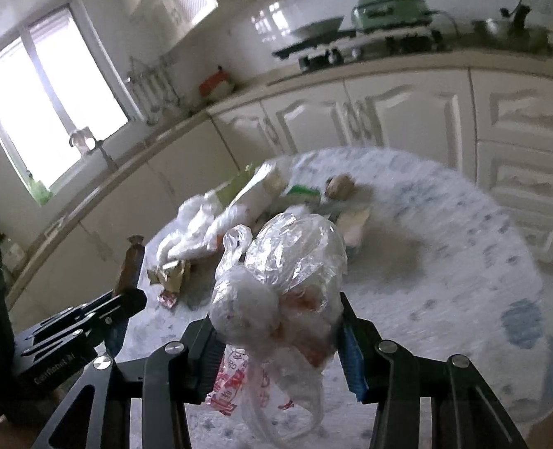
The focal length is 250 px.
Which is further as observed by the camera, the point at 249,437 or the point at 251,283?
the point at 249,437

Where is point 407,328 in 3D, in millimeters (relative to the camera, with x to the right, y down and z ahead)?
(86, 68, 141)

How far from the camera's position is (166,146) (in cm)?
102.6

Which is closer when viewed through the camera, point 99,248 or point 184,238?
point 184,238

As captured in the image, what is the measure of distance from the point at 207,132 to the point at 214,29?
84.9 centimetres

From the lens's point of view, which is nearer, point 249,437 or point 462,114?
point 249,437

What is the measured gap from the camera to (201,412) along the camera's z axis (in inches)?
5.77

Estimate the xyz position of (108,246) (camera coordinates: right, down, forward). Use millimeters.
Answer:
(-714, 86, 907)

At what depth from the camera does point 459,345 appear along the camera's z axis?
0.113 meters

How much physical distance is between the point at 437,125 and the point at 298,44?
0.547 metres

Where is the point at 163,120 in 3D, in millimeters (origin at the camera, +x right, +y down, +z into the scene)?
(-739, -687, 1463)

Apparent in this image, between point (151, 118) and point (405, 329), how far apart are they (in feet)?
5.671

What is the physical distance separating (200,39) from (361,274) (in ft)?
6.131

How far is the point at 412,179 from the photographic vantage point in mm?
249

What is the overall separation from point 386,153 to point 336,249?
0.255 metres

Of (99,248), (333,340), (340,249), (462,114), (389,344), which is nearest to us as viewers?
(389,344)

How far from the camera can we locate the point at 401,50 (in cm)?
57.8

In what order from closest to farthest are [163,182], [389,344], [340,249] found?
[389,344], [340,249], [163,182]

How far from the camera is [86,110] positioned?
1194 mm

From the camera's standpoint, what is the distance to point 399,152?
0.986ft

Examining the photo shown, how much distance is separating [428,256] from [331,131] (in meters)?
0.727

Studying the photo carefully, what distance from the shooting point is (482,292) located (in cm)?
12.8

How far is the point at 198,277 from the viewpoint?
27.9cm
